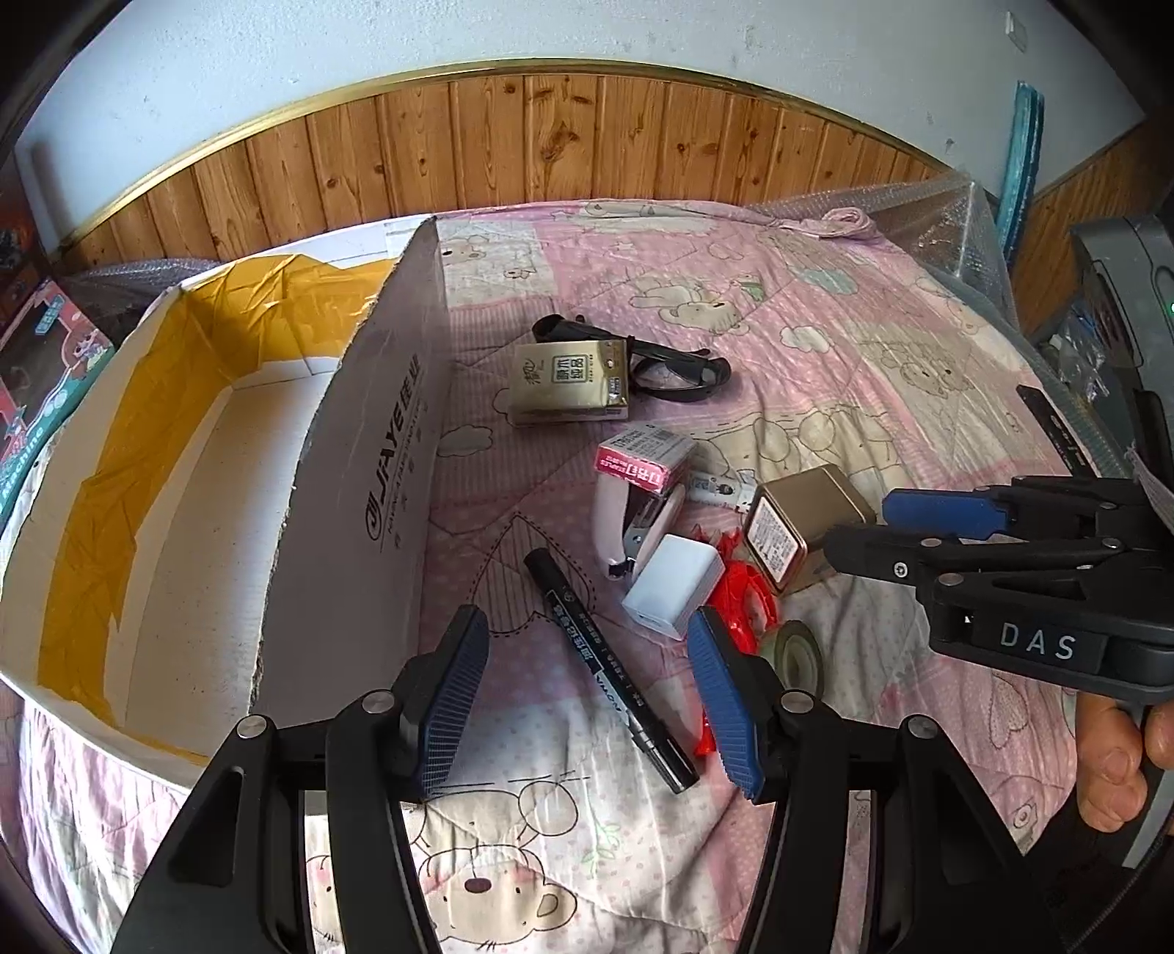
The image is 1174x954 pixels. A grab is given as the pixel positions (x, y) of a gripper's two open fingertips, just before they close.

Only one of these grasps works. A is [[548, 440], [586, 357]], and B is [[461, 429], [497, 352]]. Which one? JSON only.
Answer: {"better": "A", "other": "misses"}

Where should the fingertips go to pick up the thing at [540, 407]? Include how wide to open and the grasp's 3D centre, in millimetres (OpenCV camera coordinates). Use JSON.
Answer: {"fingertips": [[498, 406], [633, 394]], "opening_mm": 89, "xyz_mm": [-13, -64, 289]}

